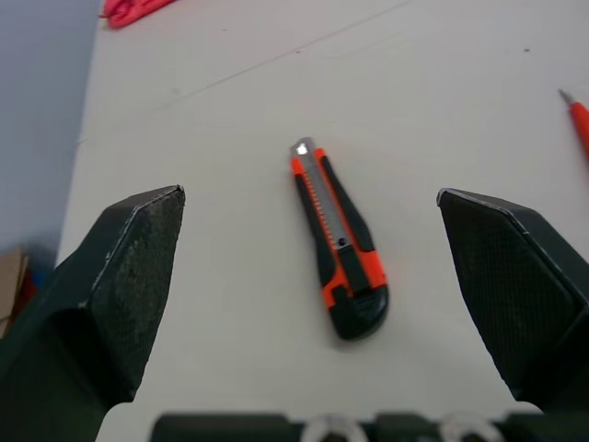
**How far apart are point (506, 372) and point (377, 321) in real space, point to point? No need to be exact. Reply in plain English.**
Point (377, 321) lies at a distance from point (506, 372) of about 13 cm.

**If I'm looking through this camera, how far away is point (506, 372)? No need to be exact. Reply in plain English.**
From the viewpoint of this photo, point (506, 372) is 7 cm away.

**Is point (163, 244) more than 20 cm from where the picture was taken? True or false?**
false

